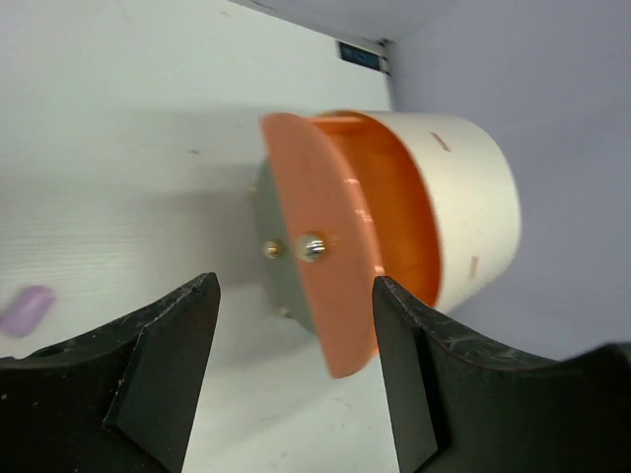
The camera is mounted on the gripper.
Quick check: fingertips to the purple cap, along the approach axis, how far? 72 millimetres
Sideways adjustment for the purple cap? 231 millimetres to the left
